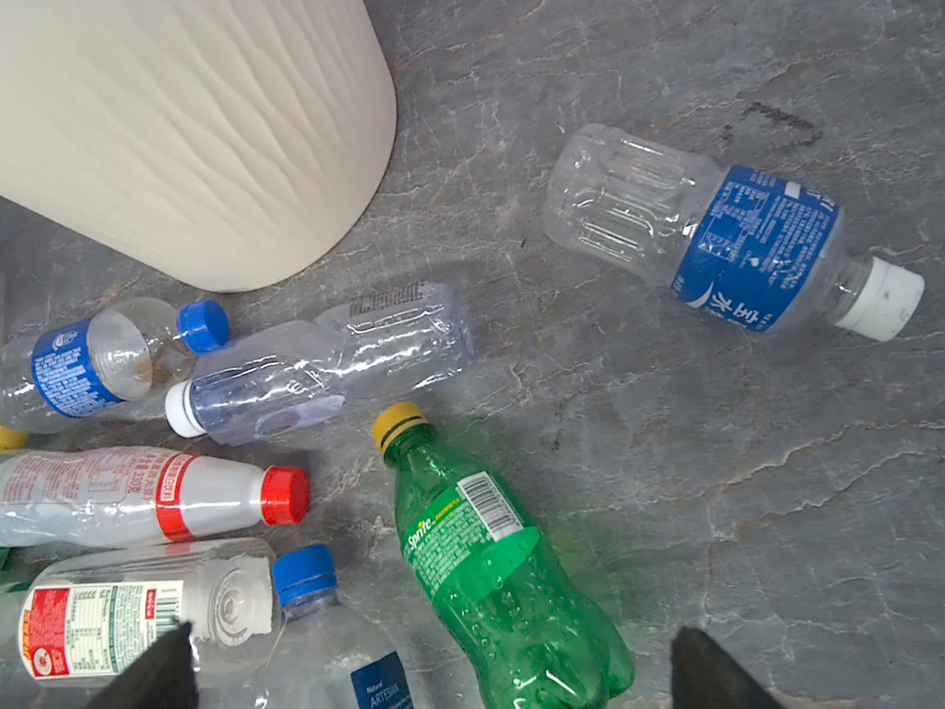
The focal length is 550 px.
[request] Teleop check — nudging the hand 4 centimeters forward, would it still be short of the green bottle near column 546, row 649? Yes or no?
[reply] yes
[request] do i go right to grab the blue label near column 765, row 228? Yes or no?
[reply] yes
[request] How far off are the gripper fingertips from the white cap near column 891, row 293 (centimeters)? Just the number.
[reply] 24.8
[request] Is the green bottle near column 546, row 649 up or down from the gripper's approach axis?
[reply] down
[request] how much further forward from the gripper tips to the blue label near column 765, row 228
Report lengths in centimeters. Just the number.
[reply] 17.0
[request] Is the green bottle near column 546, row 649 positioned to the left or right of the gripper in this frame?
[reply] right
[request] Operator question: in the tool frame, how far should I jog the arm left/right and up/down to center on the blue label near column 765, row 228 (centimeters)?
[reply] 14.5 to the right / 2.3 up
